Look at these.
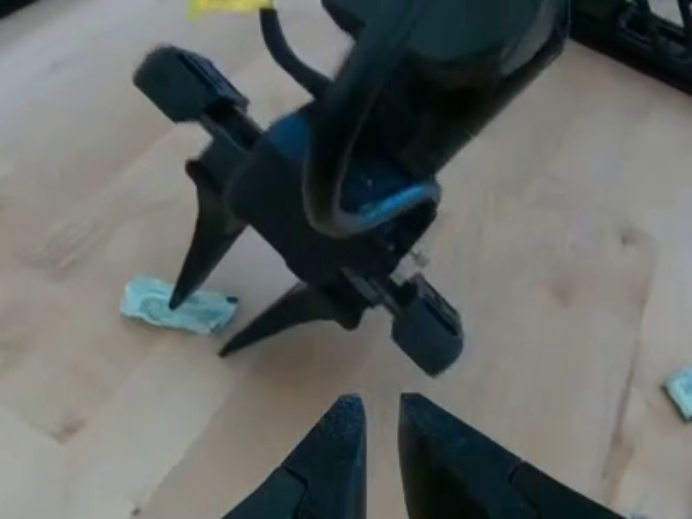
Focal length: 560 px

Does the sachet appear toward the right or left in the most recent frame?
Left
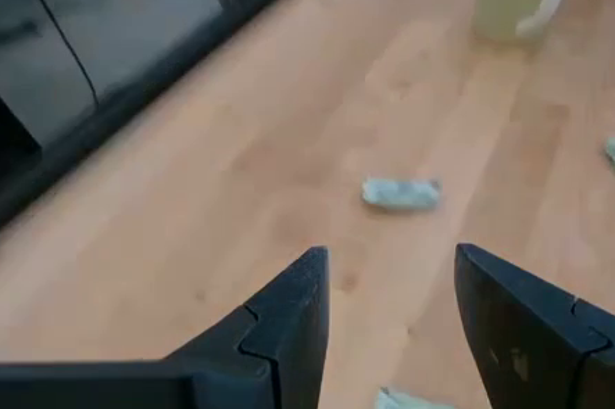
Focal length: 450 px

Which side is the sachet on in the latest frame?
Right
